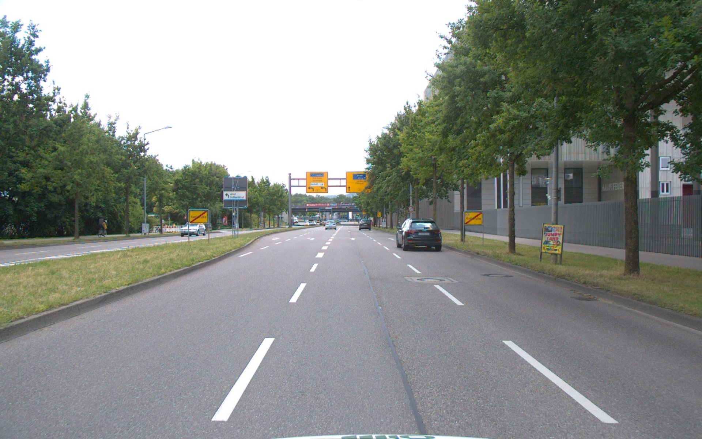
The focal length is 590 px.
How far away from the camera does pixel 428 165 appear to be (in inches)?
1711

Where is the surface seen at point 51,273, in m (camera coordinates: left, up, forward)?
(6.81, -1.21, 13.17)

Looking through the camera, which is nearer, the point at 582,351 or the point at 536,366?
the point at 536,366

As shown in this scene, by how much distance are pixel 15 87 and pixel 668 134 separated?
3315 centimetres

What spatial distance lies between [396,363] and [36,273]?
10365 mm

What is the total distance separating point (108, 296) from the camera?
986 centimetres

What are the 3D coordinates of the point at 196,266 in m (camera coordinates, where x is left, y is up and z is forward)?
(4.33, -1.29, 15.91)

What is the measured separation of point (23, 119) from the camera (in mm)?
31416

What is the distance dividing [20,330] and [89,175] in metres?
39.8

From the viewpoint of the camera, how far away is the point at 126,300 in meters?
10.3

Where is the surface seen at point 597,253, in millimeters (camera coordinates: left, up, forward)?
(-9686, -1443, 23731)

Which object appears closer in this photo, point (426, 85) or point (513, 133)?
point (513, 133)

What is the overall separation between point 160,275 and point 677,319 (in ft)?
33.0

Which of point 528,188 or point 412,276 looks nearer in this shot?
point 412,276

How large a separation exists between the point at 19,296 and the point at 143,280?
10.8ft

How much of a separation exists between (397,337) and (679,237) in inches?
799

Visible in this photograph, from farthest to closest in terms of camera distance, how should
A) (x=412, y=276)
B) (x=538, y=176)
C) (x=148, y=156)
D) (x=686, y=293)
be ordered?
(x=538, y=176) > (x=148, y=156) > (x=412, y=276) > (x=686, y=293)

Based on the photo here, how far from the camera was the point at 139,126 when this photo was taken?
53.8m

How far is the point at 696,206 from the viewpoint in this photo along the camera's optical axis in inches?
881

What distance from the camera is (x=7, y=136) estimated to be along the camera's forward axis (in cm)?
3065

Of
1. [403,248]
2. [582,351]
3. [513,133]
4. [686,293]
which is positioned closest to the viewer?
[582,351]

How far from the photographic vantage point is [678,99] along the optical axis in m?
15.6

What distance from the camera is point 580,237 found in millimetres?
33442
